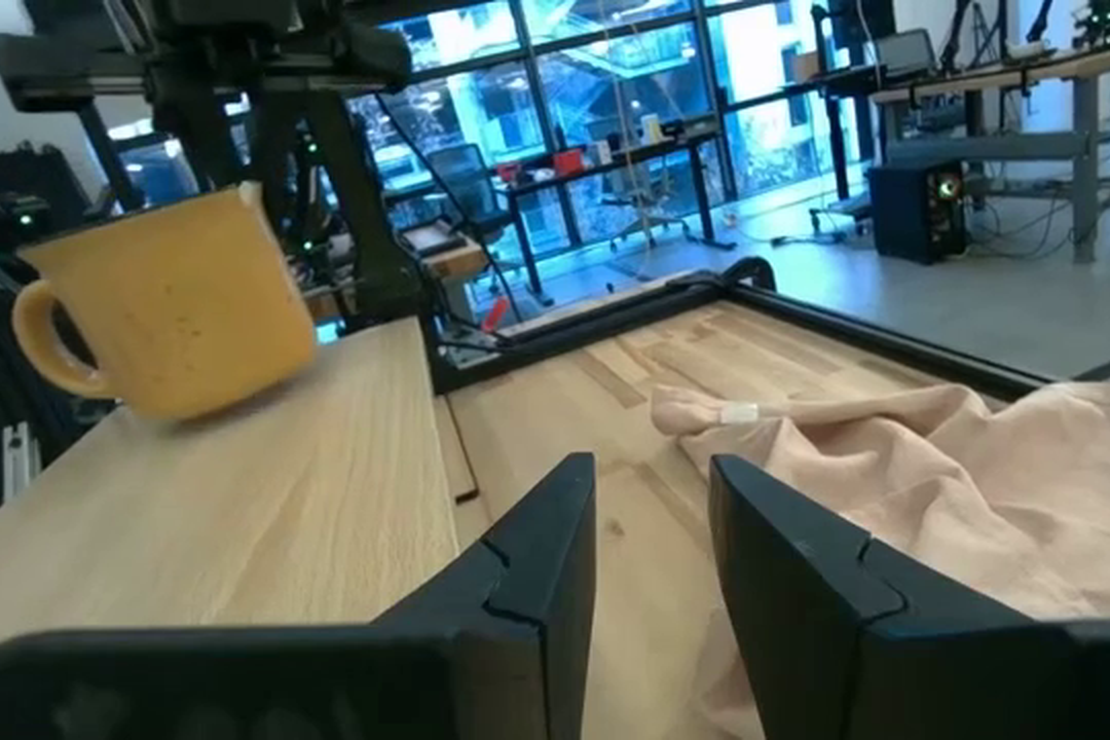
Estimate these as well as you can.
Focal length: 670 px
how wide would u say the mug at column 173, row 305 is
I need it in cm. 13.2 cm wide.
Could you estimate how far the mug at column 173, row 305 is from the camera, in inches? Somewhere near 12.0 in.
